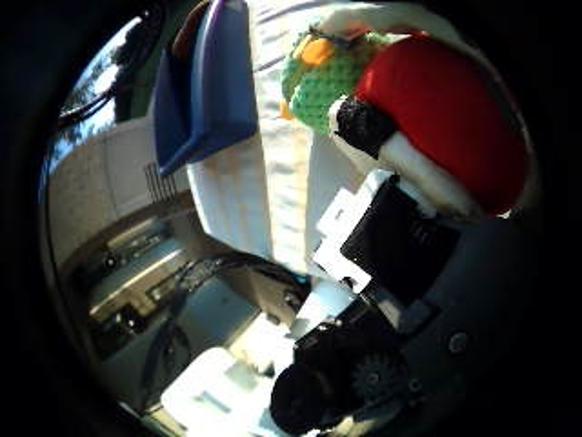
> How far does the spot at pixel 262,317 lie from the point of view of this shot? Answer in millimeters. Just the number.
2559
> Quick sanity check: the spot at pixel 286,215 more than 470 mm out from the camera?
Nope.
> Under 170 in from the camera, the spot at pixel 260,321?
Yep.
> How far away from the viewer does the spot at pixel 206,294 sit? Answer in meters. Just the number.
3.107
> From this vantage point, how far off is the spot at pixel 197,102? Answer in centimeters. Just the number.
8.1
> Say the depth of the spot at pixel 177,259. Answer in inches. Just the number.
135.0
